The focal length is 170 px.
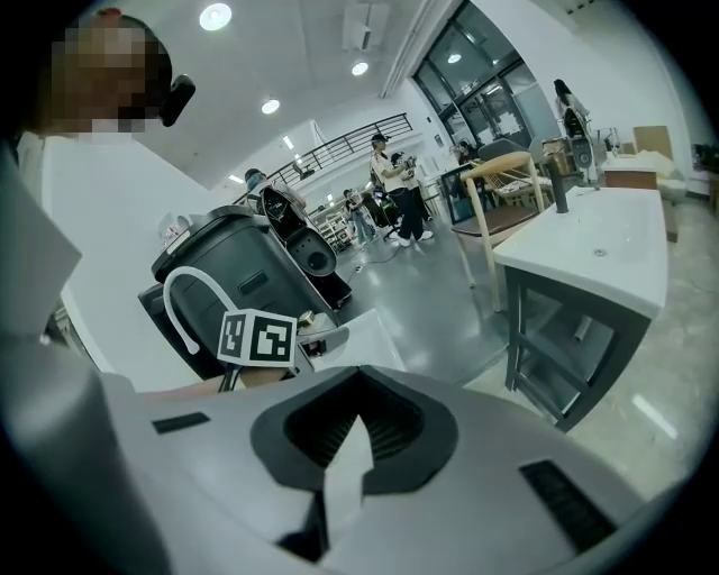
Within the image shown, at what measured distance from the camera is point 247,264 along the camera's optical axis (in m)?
0.597

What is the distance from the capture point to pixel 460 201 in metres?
2.097

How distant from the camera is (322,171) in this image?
474.1 cm

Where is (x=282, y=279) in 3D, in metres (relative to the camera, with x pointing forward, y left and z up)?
(0.678, 0.325, 0.022)

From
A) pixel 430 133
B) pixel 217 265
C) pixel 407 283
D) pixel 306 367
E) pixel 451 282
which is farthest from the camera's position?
pixel 430 133

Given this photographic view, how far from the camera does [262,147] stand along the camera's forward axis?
4.092 m

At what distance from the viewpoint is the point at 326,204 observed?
521.9cm

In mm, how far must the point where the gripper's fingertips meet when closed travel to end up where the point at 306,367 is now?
147

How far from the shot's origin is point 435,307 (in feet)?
3.505

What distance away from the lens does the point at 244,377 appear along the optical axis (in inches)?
6.70

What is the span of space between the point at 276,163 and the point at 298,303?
19.661 feet

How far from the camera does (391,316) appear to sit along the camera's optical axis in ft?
4.056

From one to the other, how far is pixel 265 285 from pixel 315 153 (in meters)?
5.904

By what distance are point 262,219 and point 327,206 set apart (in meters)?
5.122

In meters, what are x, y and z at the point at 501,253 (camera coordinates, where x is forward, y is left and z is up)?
(0.364, -0.370, 0.081)

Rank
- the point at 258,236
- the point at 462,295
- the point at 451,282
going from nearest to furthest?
the point at 258,236 → the point at 462,295 → the point at 451,282

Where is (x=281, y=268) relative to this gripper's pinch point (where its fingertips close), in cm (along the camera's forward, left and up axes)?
(57.9, 32.7, 11.9)

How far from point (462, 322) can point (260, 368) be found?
0.954 m

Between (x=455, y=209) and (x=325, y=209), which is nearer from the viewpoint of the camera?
(x=455, y=209)

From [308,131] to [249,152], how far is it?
1.976 meters

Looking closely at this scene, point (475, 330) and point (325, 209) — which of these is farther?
point (325, 209)

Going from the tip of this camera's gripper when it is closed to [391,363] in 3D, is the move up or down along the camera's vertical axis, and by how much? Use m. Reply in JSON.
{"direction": "down", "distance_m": 0.076}

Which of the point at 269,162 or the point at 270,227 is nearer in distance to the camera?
the point at 270,227

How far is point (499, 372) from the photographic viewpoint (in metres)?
0.514

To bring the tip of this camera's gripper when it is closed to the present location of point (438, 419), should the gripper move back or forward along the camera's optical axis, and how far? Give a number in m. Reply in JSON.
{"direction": "back", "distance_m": 0.059}

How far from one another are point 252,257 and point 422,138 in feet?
21.632

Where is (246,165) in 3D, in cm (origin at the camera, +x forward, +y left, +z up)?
(416.6, 361.0, 379.5)
